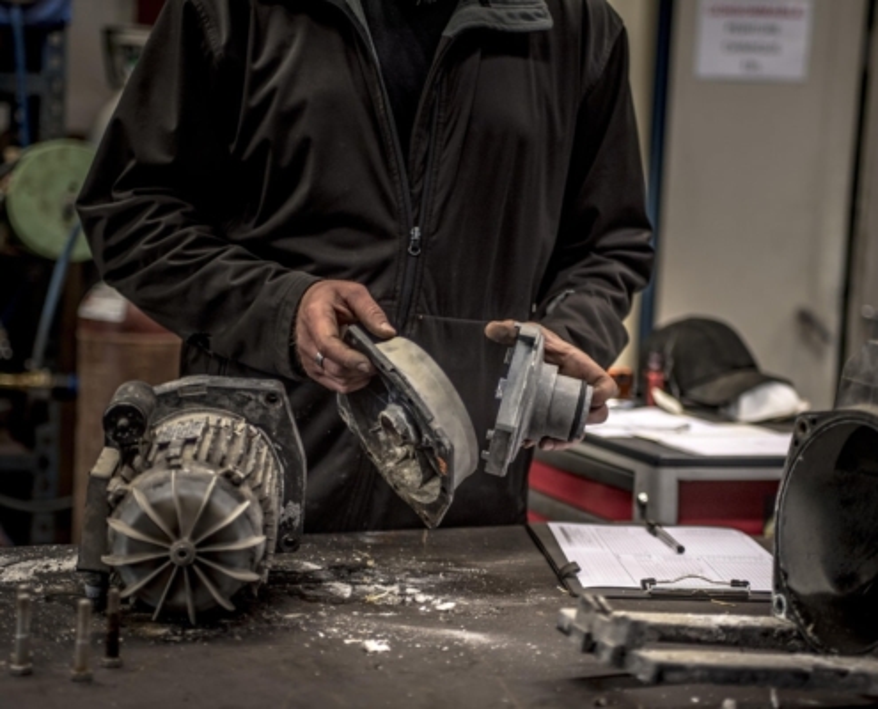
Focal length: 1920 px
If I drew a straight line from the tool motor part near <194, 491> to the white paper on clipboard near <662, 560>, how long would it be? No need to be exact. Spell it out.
Two feet
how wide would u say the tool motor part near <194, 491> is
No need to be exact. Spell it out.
One foot
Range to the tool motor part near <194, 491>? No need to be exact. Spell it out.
Seven feet
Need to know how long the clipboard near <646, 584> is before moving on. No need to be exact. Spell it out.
One foot
